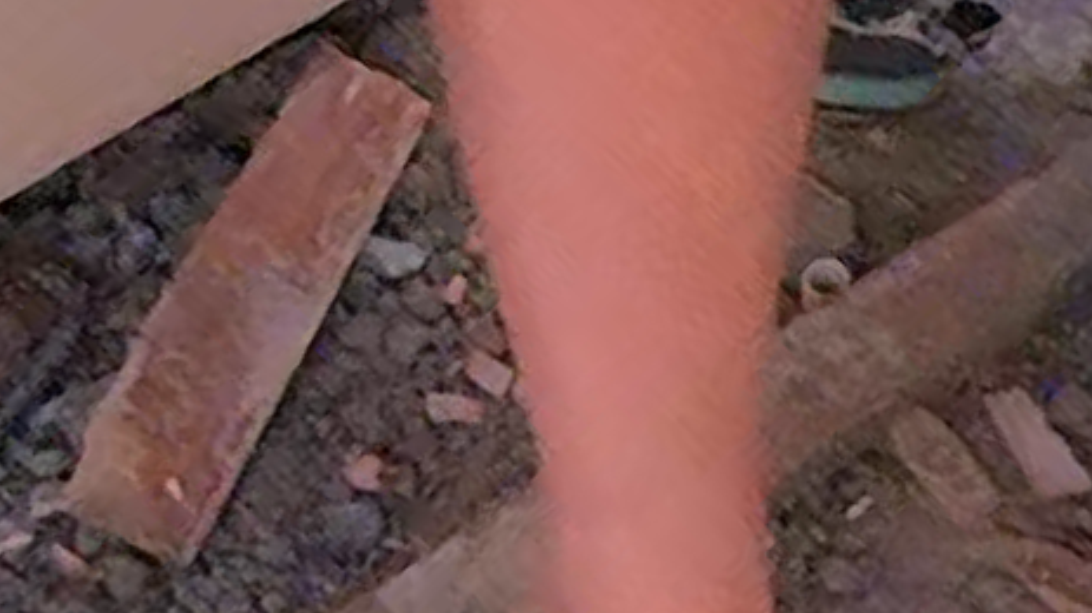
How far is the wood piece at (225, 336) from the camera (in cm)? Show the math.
Edge pixels: (372, 68), (116, 537)
True span ≈ 26.0 cm
Span in the image = √((372 - 116)² + (537 - 68)²) = 534 px
Focal length ≈ 1480 px
Depth = focal length · true span / span in the image = 1480 · 26.0 / 534 = 72.1 cm
